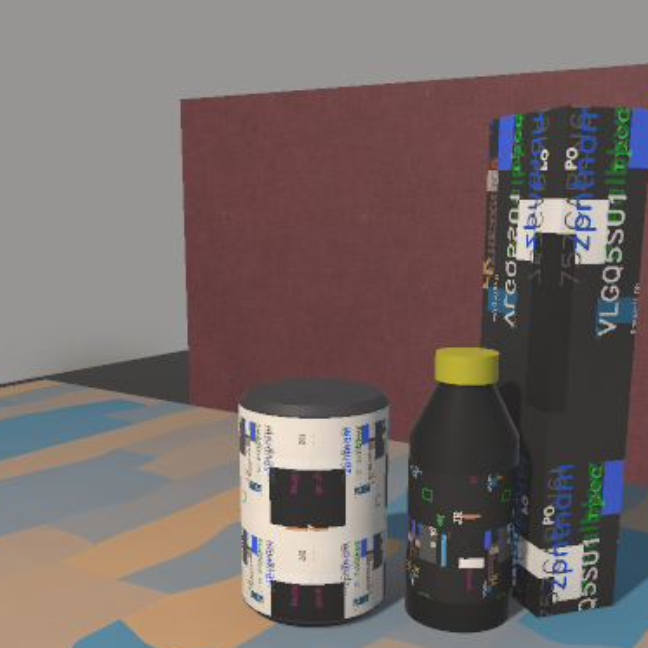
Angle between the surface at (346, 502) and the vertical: 0 deg
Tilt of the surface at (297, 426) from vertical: 0 deg
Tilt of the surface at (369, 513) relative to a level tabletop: 90 deg
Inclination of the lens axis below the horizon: 8 deg
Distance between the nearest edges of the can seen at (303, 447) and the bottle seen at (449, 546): 0.010m
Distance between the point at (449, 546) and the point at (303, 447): 0.083m
